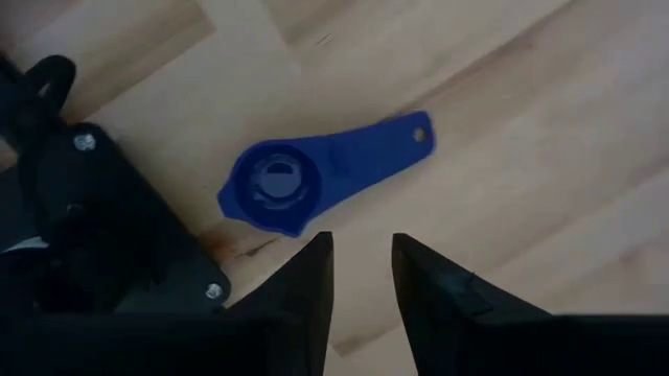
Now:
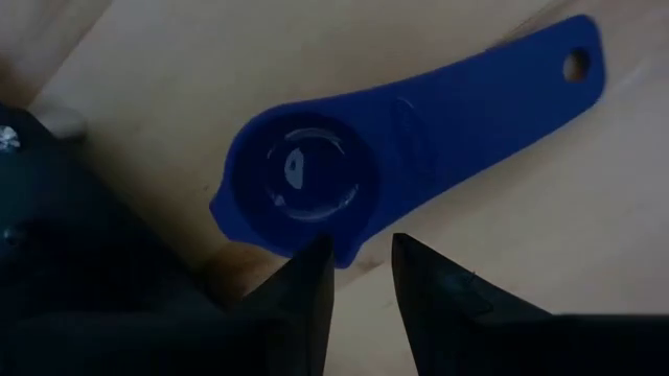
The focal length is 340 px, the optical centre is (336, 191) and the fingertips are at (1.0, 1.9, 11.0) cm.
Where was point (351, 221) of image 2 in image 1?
[303, 209]
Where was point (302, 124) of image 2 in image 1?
[281, 153]
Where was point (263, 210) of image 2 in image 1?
[252, 202]
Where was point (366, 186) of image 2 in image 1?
[313, 188]
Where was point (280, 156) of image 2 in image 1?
[263, 168]
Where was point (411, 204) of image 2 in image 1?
[338, 199]
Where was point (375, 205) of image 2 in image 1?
[318, 200]
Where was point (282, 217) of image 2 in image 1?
[262, 207]
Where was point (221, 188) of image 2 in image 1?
[225, 186]
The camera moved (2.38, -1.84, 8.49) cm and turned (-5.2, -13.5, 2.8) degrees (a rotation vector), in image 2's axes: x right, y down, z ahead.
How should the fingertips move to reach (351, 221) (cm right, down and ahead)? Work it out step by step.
Same point in image 1: (303, 209)
Lens distortion: small
Corrected for the turn = (303, 209) rotated by (5.2, 13.5, -2.8) degrees = (384, 178)
Shift in y = 178 - 221 = -43 px
Pixels from centre = 178 - 191 = -13 px
Depth = (focal length * move down - pixels from centre * move ahead) / shift = (340 * (-1.84) - (-13) * 8.49) / (-43) = (-625.6 - (-110.37)) / (-43) = -515.23 / (-43) = 12.0 cm
Right of the camera = (x - centre x) * depth / focal length = (351 - 336) * 12.0 / 340 = 0.5 cm
Down from the camera = (y - centre y) * depth / focal length = (221 - 191) * 12.0 / 340 = 1.1 cm
Offset = (right, down, depth) - fingertips = (0.5, 1.1, 12.0) - (1.0, 1.9, 11.0) = (-0.5, -0.8, 1.0) cm
Between the fingers? maybe
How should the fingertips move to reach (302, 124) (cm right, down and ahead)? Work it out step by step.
Same point in image 1: (281, 153)
Lens distortion: small
Corrected for the turn = (281, 153) rotated by (5.2, 13.5, -2.8) degrees = (359, 123)
Shift in x = 359 - 302 = 57 px
Pixels from centre = 359 - 336 = 23 px
Depth = (focal length * move right - pixels from centre * move ahead) / shift = (340 * 2.38 - 23 * 8.49) / 57 = (809.2 - 195.27) / 57 = 613.93 / 57 = 10.8 cm
Right of the camera = (x - centre x) * depth / focal length = (302 - 336) * 10.8 / 340 = -1.1 cm
Down from the camera = (y - centre y) * depth / focal length = (124 - 191) * 10.8 / 340 = -2.1 cm
Offset = (right, down, depth) - fingertips = (-1.1, -2.1, 10.8) - (1.0, 1.9, 11.0) = (-2.1, -4.0, -0.2) cm
Between the fingers? no
